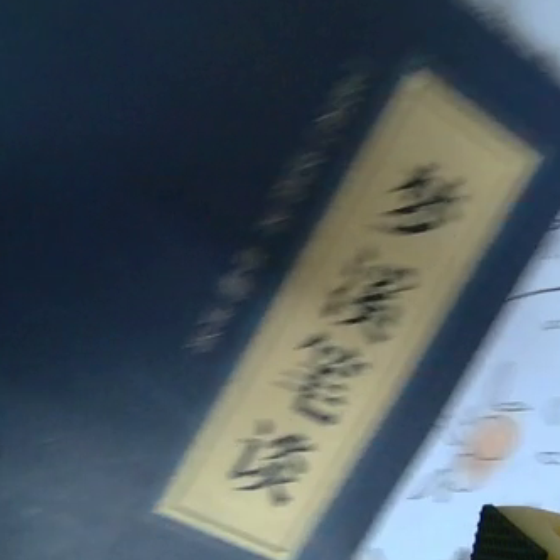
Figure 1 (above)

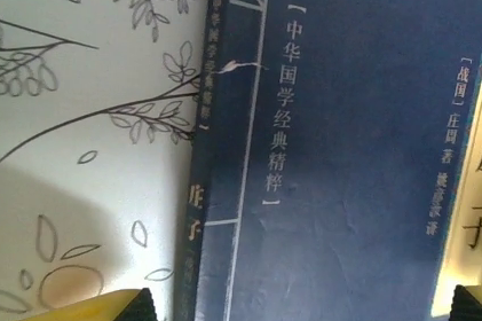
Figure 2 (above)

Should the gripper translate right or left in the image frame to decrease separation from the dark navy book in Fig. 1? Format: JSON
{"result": "left"}
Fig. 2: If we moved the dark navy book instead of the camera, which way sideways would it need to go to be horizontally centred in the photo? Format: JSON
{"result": "left"}
